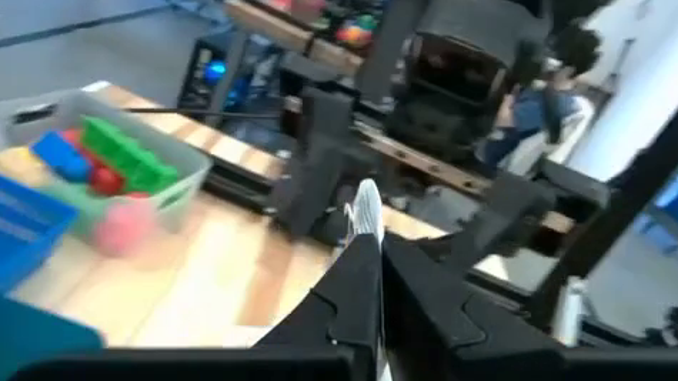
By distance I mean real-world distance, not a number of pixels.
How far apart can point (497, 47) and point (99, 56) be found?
3.28m

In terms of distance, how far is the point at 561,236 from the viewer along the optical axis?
0.801ft

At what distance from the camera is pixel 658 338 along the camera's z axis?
728 millimetres

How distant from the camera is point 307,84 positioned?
0.25m

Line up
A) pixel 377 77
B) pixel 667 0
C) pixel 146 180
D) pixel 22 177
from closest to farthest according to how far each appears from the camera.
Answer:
pixel 22 177, pixel 146 180, pixel 377 77, pixel 667 0

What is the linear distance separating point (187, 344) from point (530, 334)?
1.431 ft

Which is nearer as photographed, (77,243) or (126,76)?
(77,243)

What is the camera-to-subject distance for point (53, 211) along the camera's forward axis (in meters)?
0.42

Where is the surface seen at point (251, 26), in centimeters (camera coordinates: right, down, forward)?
(-34.7, -65.4, 181.7)

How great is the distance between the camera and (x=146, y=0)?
442.5cm

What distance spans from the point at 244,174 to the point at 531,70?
1.708 feet

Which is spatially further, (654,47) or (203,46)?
(654,47)

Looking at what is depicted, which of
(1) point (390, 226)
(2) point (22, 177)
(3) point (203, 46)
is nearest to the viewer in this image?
(2) point (22, 177)

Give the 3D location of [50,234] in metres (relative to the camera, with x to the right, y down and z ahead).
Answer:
(-0.242, 0.037, 0.386)

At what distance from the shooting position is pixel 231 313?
47.3 cm

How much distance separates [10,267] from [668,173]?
2.234ft

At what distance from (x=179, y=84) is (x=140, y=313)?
115.32 inches

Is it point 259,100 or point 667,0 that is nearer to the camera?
point 259,100

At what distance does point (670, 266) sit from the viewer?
3804 mm

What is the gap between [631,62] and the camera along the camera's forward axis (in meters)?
3.92

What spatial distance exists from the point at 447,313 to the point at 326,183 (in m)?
0.18

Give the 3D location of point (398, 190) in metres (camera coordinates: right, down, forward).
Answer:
(0.035, 0.000, 0.269)

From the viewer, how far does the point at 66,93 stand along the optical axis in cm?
53.9
